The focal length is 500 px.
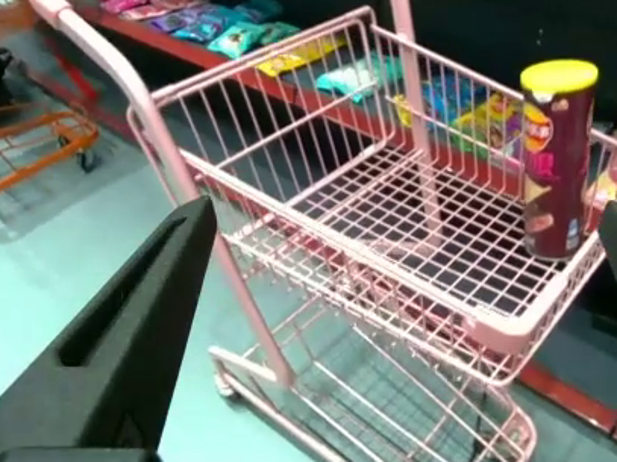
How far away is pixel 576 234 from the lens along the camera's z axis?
19.44 inches

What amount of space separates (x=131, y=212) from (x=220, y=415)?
0.78 metres

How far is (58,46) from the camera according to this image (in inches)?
86.40

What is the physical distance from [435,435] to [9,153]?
1.72 meters

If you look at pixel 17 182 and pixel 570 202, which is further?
pixel 17 182

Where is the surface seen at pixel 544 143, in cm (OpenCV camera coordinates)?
(22.6, -8.4, 44.4)

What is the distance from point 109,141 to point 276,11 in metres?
0.86

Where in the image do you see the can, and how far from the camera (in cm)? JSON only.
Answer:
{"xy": [558, 155], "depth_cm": 44.4}

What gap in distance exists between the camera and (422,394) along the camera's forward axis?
1009mm

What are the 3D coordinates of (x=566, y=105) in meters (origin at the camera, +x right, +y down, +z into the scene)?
(0.234, -0.115, 0.419)

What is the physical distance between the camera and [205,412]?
1083 millimetres

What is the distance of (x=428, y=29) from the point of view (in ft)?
3.50

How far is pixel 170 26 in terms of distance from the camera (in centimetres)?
130.9

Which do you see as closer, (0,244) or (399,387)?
(399,387)

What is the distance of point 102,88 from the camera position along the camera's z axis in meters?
2.00

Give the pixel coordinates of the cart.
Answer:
[343, 231]

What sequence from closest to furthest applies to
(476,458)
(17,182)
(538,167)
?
1. (538,167)
2. (476,458)
3. (17,182)

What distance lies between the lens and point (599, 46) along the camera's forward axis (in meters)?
0.83

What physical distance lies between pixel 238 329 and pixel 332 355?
0.25 meters
